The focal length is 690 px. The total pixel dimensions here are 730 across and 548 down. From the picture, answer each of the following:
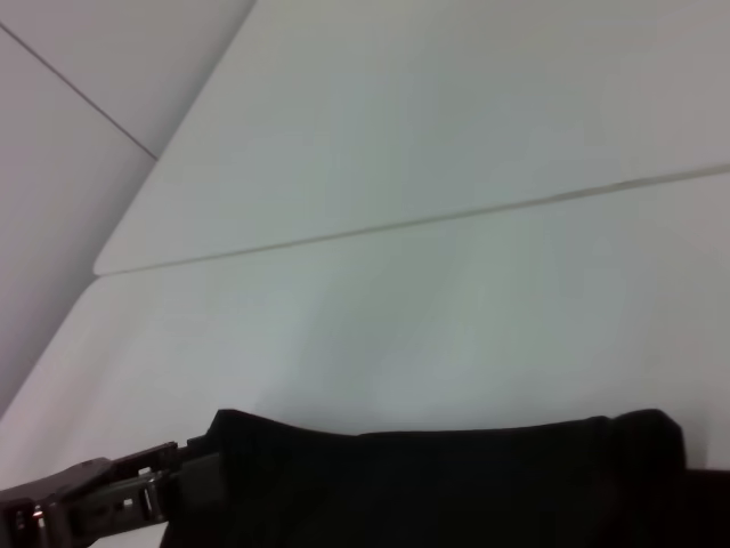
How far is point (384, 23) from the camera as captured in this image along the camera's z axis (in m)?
0.65

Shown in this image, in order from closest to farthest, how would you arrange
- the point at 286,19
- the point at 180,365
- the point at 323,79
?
the point at 180,365 → the point at 323,79 → the point at 286,19

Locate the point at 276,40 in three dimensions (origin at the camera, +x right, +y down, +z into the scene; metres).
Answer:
(-0.111, -0.274, 0.809)

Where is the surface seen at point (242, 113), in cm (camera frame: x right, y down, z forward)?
(-13.9, -17.4, 74.4)

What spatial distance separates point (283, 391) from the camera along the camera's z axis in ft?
1.38

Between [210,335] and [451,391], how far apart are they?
0.23 m

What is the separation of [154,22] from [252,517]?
0.68 metres

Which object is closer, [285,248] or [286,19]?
[285,248]

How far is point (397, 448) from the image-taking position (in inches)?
13.05

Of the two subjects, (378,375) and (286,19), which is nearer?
(378,375)

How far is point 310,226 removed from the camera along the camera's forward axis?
51.5 cm

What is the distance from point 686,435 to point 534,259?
0.12 meters

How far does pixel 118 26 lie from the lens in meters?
0.81

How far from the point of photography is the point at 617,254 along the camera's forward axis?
0.33 metres

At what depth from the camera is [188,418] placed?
0.46 metres

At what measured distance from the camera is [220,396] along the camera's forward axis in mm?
456

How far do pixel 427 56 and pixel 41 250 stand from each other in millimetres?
471

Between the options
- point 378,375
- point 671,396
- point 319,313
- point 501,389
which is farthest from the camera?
point 319,313

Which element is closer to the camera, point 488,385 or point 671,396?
point 671,396

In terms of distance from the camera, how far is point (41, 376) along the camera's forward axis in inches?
25.93

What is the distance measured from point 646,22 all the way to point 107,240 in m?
0.62

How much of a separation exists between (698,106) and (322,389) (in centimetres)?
25.0

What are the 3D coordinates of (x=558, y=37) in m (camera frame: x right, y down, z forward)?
(0.124, -0.159, 0.464)
